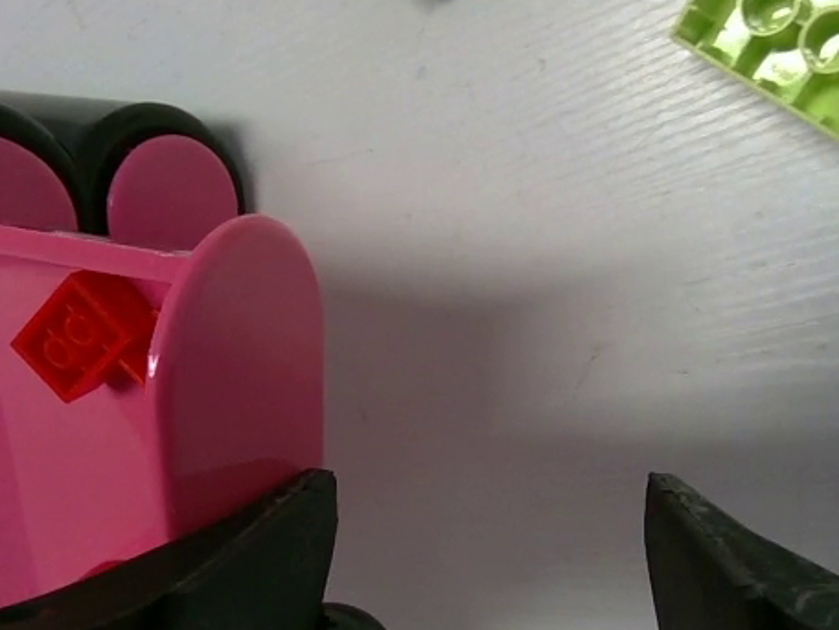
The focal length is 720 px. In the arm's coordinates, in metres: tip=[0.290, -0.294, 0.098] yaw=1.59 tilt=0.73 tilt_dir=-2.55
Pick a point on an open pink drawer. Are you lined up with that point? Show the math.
Open pink drawer: pixel (241, 373)
Spot straight below the gripper: (617, 390)
Gap right in the picture: about -0.022 m
Gap up in the picture: about 0.030 m
Picture right, in the arm's axes = (cos(yaw), sin(yaw)) = (cos(1.59), sin(1.59)) = (-0.019, 1.000)
Picture up, in the arm's axes = (-sin(yaw), cos(yaw)) = (-1.000, -0.019)
Move = gap right * picture right + gap up * picture up = -0.022 * (-0.019, 1.000) + 0.030 * (-1.000, -0.019) = (-0.030, -0.023) m
New position = tip + move = (0.290, -0.294) + (-0.030, -0.023) = (0.260, -0.317) m
Distance to move = sqrt((-0.030)^2 + (-0.023)^2) = 0.038 m
Lined up (within 0.02 m)? 0.038 >= 0.02, so no
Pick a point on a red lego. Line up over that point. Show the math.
Red lego: pixel (76, 336)
Spot straight below the gripper: (617, 390)
Gap right in the picture: about -0.059 m
Gap up in the picture: about 0.034 m
Picture right, in the arm's axes = (cos(yaw), sin(yaw)) = (cos(1.59), sin(1.59)) = (-0.019, 1.000)
Picture up, in the arm's axes = (-sin(yaw), cos(yaw)) = (-1.000, -0.019)
Move = gap right * picture right + gap up * picture up = -0.059 * (-0.019, 1.000) + 0.034 * (-1.000, -0.019) = (-0.033, -0.060) m
New position = tip + move = (0.290, -0.294) + (-0.033, -0.060) = (0.257, -0.354) m
Distance to move = sqrt((-0.033)^2 + (-0.060)^2) = 0.068 m
Lined up before the move (within 0.02 m)? 0.068 >= 0.02, so no
